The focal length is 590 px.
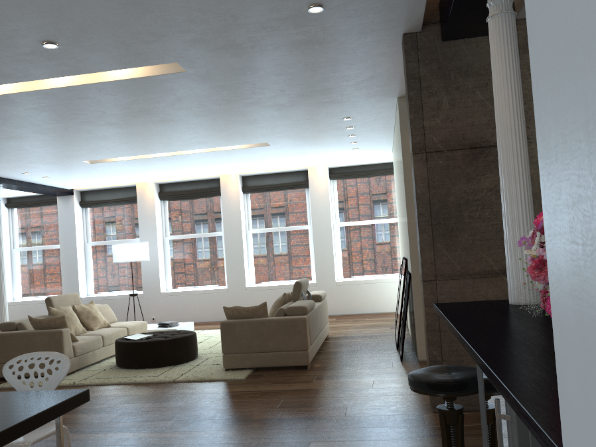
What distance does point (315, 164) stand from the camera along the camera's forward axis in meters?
11.5

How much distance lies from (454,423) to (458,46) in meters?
3.04

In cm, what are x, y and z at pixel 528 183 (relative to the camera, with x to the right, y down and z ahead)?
(131, -23, 336)

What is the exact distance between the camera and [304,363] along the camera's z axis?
656 cm

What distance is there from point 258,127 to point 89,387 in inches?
149

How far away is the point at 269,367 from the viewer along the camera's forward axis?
682 centimetres

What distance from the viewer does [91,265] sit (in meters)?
12.9

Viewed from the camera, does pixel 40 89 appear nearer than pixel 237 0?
No

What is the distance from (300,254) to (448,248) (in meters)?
7.71

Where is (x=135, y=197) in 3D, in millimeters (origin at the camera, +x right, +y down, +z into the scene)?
(-3505, -551, 12653)

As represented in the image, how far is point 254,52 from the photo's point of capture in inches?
193

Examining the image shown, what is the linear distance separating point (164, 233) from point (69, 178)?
2.47 metres

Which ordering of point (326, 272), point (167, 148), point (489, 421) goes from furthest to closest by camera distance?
1. point (326, 272)
2. point (167, 148)
3. point (489, 421)

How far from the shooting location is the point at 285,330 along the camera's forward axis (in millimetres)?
6604

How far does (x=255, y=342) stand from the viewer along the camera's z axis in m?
6.65

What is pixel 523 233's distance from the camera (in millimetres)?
3333

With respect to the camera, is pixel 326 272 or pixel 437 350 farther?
pixel 326 272

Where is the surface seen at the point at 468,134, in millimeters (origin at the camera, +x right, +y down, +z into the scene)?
(1330, -690, 4622)

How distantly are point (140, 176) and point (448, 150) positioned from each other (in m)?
7.98

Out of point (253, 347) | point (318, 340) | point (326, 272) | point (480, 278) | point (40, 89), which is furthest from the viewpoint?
point (326, 272)

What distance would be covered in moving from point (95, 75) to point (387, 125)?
14.0ft

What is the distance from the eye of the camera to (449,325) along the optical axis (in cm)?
284

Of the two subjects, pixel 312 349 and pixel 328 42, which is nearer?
pixel 328 42
